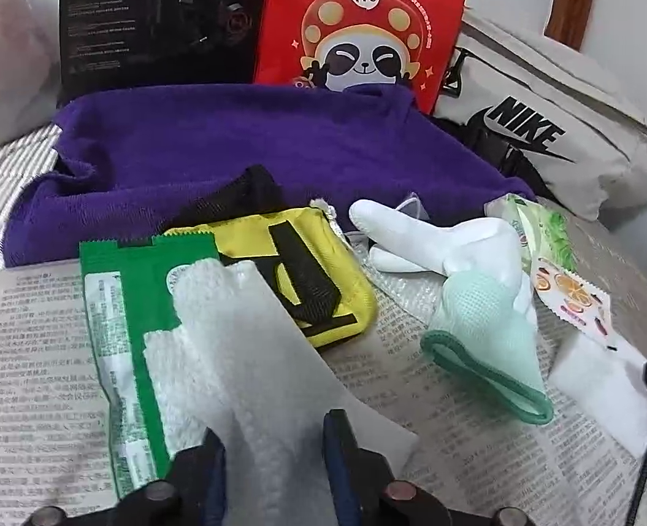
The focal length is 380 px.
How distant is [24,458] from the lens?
3.26 inches

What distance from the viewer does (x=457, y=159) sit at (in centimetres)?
32.8

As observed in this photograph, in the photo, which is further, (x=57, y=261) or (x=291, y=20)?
(x=291, y=20)

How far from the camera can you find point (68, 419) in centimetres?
10.0

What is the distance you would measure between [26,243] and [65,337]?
0.057 meters

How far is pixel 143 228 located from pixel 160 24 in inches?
10.83

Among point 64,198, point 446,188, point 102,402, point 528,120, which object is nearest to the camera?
point 102,402

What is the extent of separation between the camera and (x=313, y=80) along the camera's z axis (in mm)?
382

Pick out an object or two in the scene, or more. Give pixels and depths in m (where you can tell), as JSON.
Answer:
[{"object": "folded white foam sheet", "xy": [248, 365], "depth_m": 0.103}, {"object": "red panda bag", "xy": [364, 2]}, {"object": "purple towel", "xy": [235, 156], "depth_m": 0.271}, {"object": "yellow pouch", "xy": [321, 278], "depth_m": 0.158}, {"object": "green packet", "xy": [125, 340], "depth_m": 0.109}, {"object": "black box", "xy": [162, 2]}]

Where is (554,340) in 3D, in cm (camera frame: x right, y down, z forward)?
(14.3, 4.0, 19.6)

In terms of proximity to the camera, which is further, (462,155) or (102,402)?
(462,155)

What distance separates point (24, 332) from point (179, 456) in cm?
10.1

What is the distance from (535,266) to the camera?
19.9 centimetres

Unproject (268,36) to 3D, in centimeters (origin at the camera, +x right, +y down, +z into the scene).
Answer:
(-4.8, -24.2, 34.3)

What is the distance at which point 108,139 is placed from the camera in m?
0.257

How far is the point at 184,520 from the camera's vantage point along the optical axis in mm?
57

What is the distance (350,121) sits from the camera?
14.93 inches

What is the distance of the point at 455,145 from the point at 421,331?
232mm
